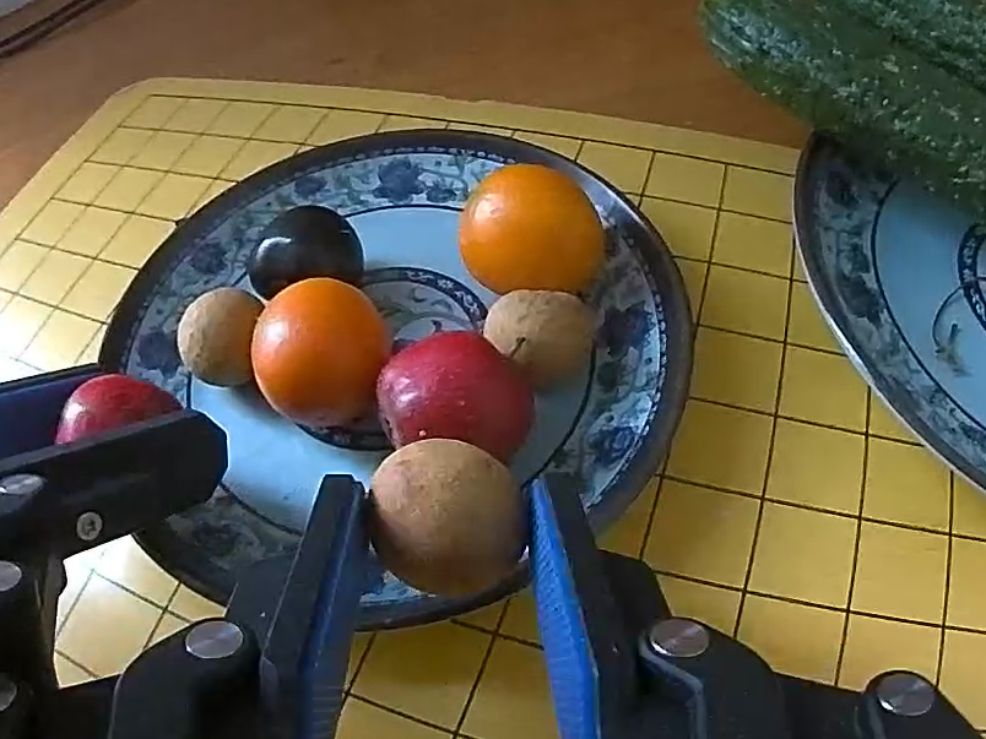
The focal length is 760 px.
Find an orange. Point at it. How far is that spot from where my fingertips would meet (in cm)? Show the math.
Where the fingertips would meet: at (458, 510), depth ~ 12.9 cm
Orange: at (527, 228), depth ~ 17.1 cm
Forward = object depth - fingertip depth = 17.1 - 12.9 = 4.2 cm
Right of the fingertips ~ 1.6 cm
Down from the fingertips ~ -5.3 cm
Total distance = sqrt(forward**2 + right**2 + down**2) = sqrt(4.2**2 + 1.6**2 + (-5.3)**2) = 6.9 cm
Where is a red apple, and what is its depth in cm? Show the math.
Position in the image: (447, 384)
Edge pixels: (378, 380), (532, 403)
Apparent size = sqrt((532 - 378)**2 + (403 - 380)**2) = 156 px
Physical size ~ 3.1 cm
Distance = focal length * physical size / apparent size = 760 * 3.1 / 156 = 15.1 cm
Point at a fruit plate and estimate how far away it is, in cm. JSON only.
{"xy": [603, 428], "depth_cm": 16.2}
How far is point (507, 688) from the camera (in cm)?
13.4
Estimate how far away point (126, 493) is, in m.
0.115
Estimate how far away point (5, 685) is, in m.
0.065
